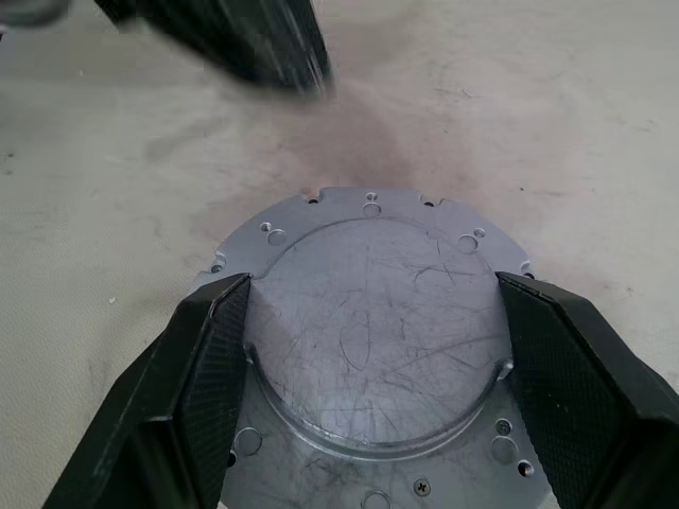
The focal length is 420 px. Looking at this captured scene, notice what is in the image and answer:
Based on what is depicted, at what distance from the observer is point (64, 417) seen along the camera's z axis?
0.353 ft

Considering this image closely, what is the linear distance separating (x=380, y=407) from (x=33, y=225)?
13.2cm

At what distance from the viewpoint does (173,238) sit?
0.450 feet

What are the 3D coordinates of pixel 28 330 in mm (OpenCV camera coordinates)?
(-89, 23, 121)

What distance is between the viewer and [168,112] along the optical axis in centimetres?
16.9

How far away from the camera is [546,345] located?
0.251 feet

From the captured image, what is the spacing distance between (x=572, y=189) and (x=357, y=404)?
0.111m

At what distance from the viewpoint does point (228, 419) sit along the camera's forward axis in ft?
0.258

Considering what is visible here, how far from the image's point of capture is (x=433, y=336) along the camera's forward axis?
0.091 meters

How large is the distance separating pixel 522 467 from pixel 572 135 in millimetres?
126

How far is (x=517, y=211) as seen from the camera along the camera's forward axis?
0.462 ft

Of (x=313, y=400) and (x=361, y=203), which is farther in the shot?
(x=361, y=203)

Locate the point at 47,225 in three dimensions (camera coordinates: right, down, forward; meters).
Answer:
(-0.098, -0.009, 0.142)

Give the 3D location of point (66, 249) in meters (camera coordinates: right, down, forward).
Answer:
(-0.088, -0.001, 0.136)

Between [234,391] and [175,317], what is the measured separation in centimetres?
2.0

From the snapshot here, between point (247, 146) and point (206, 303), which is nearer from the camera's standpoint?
point (206, 303)

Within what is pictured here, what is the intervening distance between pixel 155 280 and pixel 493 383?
0.099m

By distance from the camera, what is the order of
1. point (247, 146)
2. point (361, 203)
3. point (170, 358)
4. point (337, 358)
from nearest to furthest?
point (170, 358)
point (337, 358)
point (361, 203)
point (247, 146)

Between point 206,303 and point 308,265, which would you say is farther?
point 308,265

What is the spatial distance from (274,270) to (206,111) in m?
0.097

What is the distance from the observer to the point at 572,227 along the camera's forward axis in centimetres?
13.6

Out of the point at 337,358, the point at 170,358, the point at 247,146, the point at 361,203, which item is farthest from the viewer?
the point at 247,146

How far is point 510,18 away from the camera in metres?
0.197
